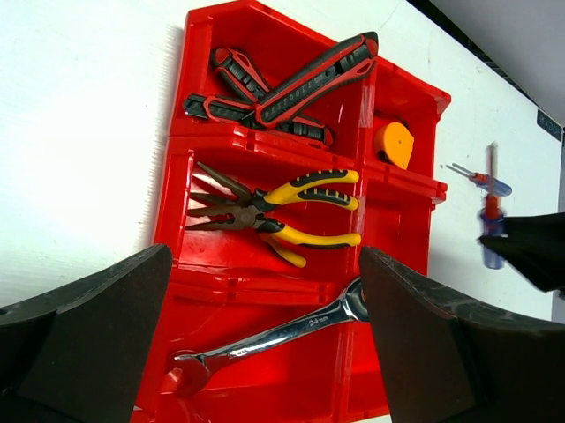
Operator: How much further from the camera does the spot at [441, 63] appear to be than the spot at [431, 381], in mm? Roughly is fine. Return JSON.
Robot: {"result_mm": 460}
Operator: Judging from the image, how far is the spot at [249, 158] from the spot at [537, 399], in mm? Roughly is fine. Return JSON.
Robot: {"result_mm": 263}
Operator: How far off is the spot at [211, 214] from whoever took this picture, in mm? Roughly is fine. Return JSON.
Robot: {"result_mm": 320}
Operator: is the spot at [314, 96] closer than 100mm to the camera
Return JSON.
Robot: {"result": false}
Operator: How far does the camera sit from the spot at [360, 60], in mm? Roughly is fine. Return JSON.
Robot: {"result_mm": 325}
